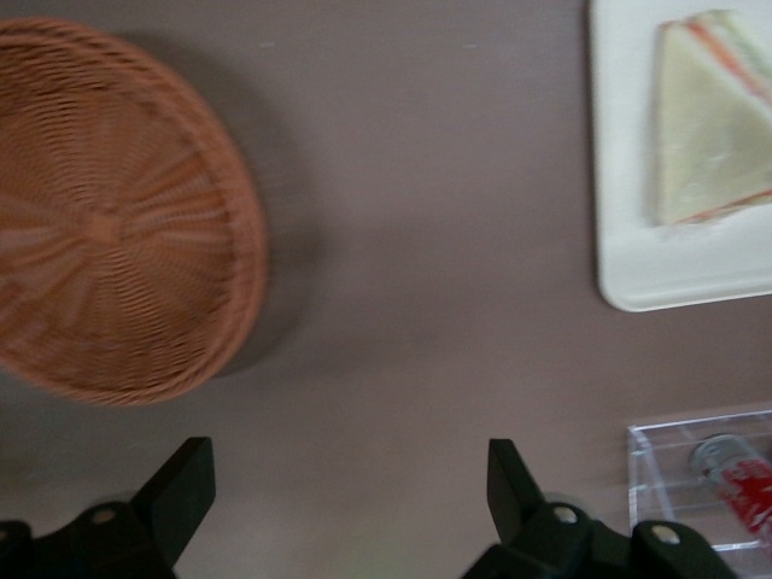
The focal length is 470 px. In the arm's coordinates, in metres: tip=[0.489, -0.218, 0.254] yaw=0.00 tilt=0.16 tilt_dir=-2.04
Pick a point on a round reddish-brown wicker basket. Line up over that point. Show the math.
Round reddish-brown wicker basket: pixel (135, 238)
Where the gripper would land: (393, 268)
Error right in the image ≈ -0.217 m
Error up in the image ≈ 0.029 m
Image right, in the arm's axes = (cos(yaw), sin(yaw)) = (cos(0.00), sin(0.00)) = (1.000, 0.000)
Image up, in the arm's axes = (-sin(yaw), cos(yaw)) = (0.000, 1.000)
Move = error right × image right + error up × image up = -0.217 × (1.000, 0.000) + 0.029 × (0.000, 1.000) = (-0.217, 0.029) m
Goal = tip + move = (0.489, -0.218) + (-0.217, 0.029) = (0.272, -0.189) m
Distance to move = √((-0.217)² + 0.029²) = 0.219 m
Lined up before the move (within 0.02 m)? 0.219 ≥ 0.02, so no
